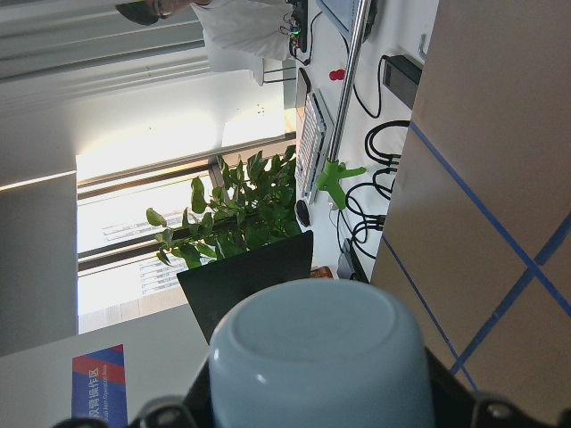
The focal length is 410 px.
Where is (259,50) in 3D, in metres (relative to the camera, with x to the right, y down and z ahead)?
(-0.093, -0.541, 1.370)

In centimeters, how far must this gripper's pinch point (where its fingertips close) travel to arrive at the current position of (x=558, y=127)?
29.5

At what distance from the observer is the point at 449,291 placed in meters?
0.556

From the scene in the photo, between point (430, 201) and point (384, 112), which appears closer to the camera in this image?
point (430, 201)

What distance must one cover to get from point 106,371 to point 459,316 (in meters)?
2.372

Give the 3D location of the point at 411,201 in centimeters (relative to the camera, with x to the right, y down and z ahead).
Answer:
(17.8, -1.7, 59.4)

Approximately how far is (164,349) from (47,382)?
66.3 cm

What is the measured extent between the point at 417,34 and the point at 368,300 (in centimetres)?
59.0

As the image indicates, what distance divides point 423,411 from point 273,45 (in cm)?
139.0

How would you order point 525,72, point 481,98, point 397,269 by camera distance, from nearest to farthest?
point 525,72 < point 481,98 < point 397,269

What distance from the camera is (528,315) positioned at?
42.0 centimetres

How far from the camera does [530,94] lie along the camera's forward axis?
0.348 m

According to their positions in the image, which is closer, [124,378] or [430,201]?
[430,201]

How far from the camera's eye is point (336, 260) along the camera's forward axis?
1.293 metres

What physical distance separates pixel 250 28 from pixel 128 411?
204.3cm

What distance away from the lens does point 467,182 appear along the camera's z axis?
18.14 inches

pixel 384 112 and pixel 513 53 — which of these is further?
pixel 384 112

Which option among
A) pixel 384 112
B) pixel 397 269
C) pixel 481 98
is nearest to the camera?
pixel 481 98

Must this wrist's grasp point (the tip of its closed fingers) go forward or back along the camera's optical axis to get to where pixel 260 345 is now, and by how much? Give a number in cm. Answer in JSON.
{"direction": "back", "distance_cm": 6.0}

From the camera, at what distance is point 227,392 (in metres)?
0.101

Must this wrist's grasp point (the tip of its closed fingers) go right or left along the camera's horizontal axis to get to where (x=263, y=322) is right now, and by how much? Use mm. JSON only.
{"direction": "left", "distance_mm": 18}

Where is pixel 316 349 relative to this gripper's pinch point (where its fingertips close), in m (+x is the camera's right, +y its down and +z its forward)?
(-0.005, -0.026, -0.063)

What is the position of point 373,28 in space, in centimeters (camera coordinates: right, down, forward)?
(14.9, -32.1, 71.9)

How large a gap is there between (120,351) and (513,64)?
102.78 inches

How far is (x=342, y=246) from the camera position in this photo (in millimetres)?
1184

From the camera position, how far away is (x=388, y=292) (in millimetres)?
761

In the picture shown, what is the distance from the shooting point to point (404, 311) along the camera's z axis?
0.111 metres
